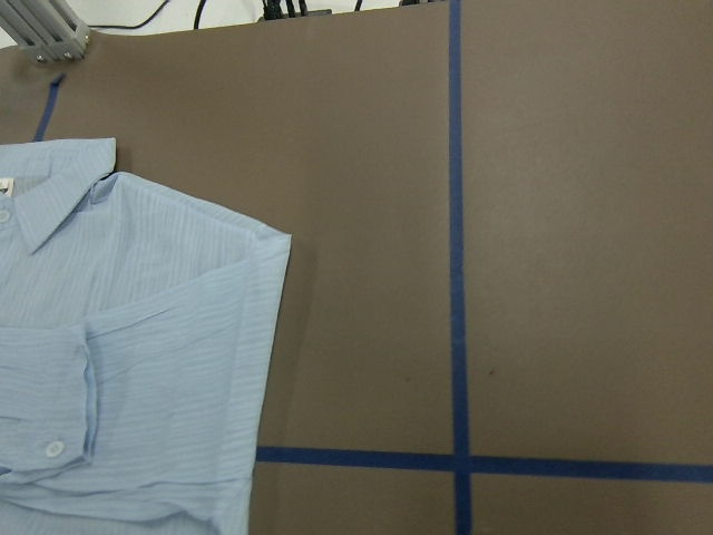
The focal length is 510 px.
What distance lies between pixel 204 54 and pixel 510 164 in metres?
0.317

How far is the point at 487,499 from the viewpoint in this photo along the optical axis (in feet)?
1.016

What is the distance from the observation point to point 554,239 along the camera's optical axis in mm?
367

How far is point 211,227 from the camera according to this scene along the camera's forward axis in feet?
1.386

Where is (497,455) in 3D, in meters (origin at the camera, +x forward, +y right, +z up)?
(0.318, 0.086, -0.117)

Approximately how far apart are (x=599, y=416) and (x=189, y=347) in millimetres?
283

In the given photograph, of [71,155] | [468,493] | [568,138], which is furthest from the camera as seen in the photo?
[71,155]

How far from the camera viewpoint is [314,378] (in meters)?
0.359

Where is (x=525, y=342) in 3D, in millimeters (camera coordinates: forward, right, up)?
(342, 111, -51)

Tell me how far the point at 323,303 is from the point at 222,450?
0.121m

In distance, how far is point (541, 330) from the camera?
343 millimetres

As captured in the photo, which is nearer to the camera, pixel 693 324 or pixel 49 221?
pixel 693 324

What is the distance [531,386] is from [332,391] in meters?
0.131

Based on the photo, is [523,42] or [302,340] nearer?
[302,340]

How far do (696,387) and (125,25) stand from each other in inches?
30.40

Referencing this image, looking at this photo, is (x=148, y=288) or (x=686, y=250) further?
(x=148, y=288)

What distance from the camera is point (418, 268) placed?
0.377 m

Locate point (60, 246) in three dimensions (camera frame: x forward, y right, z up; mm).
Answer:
(443, -256, 16)

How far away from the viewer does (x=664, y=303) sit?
33.6 cm

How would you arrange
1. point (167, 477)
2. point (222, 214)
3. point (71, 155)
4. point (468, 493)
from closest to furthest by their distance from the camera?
1. point (468, 493)
2. point (167, 477)
3. point (222, 214)
4. point (71, 155)

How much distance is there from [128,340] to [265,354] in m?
0.114

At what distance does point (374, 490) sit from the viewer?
0.323 meters

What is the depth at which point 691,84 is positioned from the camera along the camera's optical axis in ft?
1.301
